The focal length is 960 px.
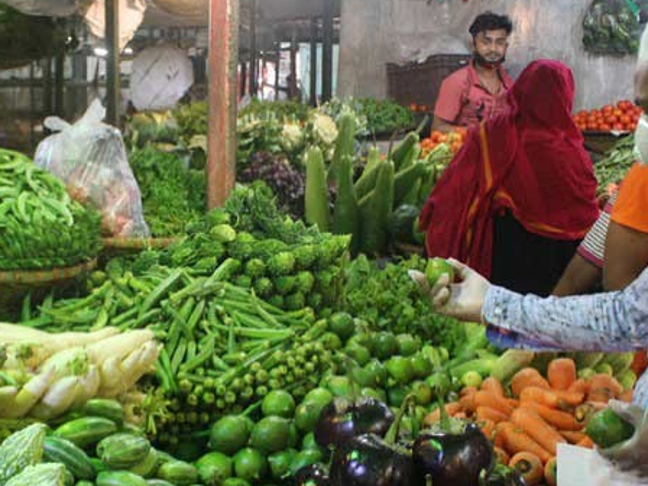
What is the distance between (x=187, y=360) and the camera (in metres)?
3.07

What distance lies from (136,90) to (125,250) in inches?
327

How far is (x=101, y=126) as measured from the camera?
14.1ft

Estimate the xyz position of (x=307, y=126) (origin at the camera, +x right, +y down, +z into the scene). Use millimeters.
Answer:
(-121, -832, 6906)

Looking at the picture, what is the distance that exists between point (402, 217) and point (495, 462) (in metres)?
3.55

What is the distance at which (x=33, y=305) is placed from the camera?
11.5 ft

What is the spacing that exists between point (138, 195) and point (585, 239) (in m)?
1.97

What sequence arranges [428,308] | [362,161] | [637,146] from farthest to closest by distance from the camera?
1. [362,161]
2. [428,308]
3. [637,146]

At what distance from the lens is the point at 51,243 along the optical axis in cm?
332

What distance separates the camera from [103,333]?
306cm

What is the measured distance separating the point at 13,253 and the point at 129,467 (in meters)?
1.16

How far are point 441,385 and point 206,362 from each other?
0.93 m

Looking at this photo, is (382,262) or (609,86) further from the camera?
(609,86)

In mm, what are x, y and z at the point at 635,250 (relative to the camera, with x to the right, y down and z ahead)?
(1129, 29, 3547)

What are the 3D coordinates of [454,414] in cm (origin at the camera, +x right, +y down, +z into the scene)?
(45, 59, 331)

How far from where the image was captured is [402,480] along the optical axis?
213 cm

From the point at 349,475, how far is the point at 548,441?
3.74 feet

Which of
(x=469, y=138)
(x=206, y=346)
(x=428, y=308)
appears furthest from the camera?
(x=469, y=138)

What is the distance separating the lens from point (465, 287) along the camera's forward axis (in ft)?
9.61

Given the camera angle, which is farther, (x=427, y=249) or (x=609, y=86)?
(x=609, y=86)

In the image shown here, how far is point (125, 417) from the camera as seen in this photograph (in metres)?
2.76

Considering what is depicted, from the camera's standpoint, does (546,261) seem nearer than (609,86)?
Yes

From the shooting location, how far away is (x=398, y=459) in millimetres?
2133
